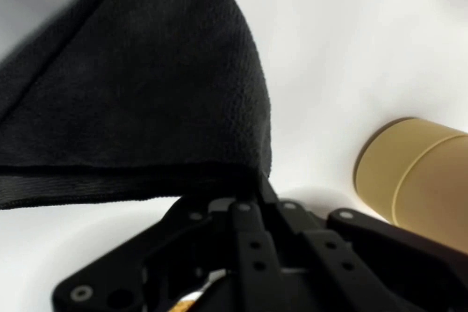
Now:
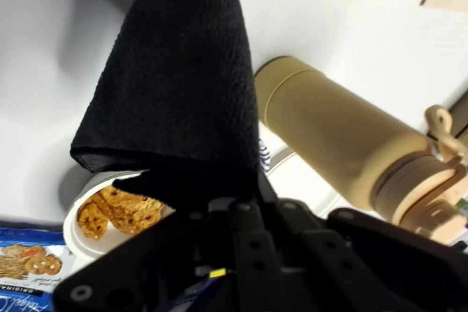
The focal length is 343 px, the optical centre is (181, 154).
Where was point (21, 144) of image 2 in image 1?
[28, 236]
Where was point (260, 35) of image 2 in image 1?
[379, 88]
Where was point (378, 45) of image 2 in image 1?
out of view
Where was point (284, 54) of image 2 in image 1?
[410, 114]
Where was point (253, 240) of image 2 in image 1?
on the gripper
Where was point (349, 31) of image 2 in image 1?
out of view
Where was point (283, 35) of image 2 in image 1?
[409, 89]
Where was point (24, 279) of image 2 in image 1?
out of view
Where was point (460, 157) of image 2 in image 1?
out of view
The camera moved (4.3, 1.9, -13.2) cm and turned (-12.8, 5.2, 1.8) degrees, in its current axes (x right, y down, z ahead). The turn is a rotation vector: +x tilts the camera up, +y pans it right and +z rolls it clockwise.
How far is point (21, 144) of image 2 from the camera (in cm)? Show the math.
In image 1: (28, 236)
Lens distortion: small
Without the rotation = (28, 236) rotated by (12.8, -5.2, -1.8) degrees = (-4, 165)
Disparity in x = -4 − 21 = -25 px
Pixels from centre = -4 − 181 = -185 px
Depth = (focal length × move right − pixels from centre × move ahead) / disparity = (343 × 4.3 − (-185) × (-13.2)) / (-25) = (1474.9 − 2442) / (-25) = -967.1 / (-25) = 38.7 cm
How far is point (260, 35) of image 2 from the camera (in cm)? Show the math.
In image 1: (379, 88)
Lens distortion: small
Without the rotation = (379, 88) rotated by (12.8, -5.2, -1.8) degrees = (348, 3)
Disparity in x = 348 − 260 = 88 px
Pixels from centre = 348 − 181 = 167 px
Depth = (focal length × move right − pixels from centre × move ahead) / disparity = (343 × 4.3 − 167 × (-13.2)) / 88 = (1474.9 − (-2204.4)) / 88 = 3679.3 / 88 = 41.8 cm
